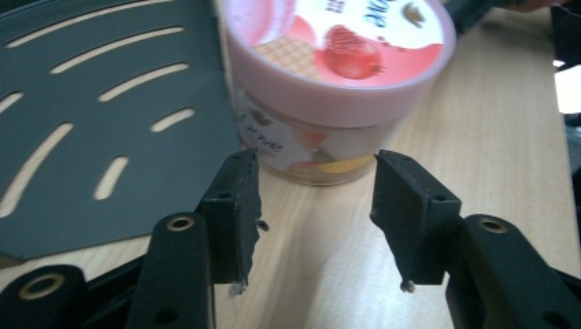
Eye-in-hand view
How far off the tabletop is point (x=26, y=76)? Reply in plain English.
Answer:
Measured up from the tabletop, point (x=26, y=76) is at 0.0 inches.
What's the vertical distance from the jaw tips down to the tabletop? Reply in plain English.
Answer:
The fingertips are 1.6 inches off the tabletop.
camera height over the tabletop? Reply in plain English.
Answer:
The lens's height over the tabletop is 5.5 inches.
